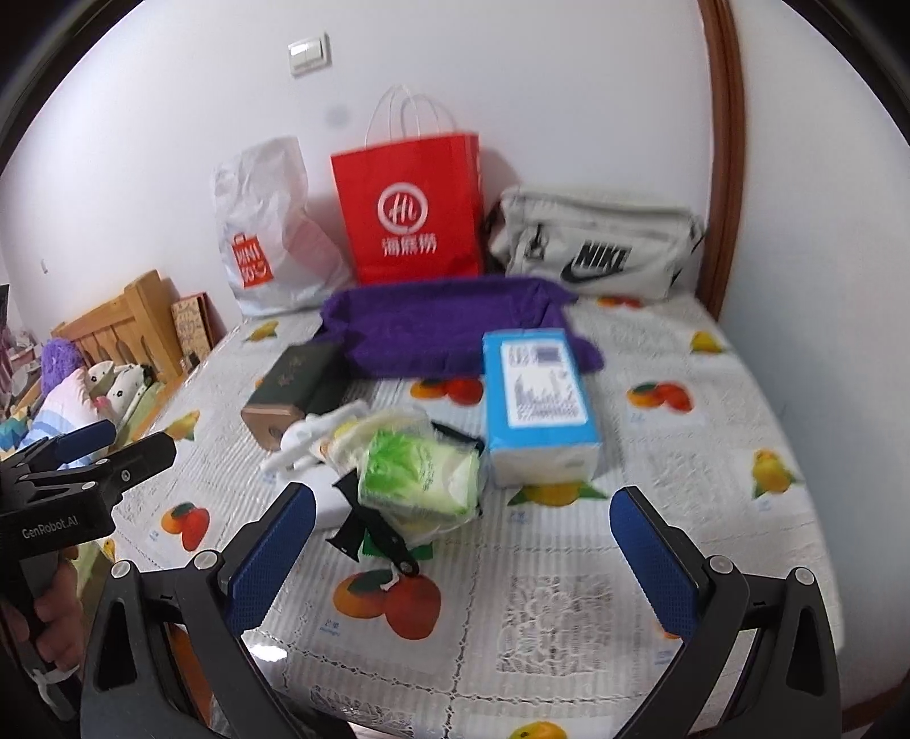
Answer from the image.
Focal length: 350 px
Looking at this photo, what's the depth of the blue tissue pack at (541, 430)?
Its depth is about 268mm.
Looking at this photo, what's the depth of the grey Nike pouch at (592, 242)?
Its depth is about 491mm.
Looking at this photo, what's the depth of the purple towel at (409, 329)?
Its depth is about 502mm.
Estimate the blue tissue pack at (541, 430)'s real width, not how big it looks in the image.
Maybe 89mm.
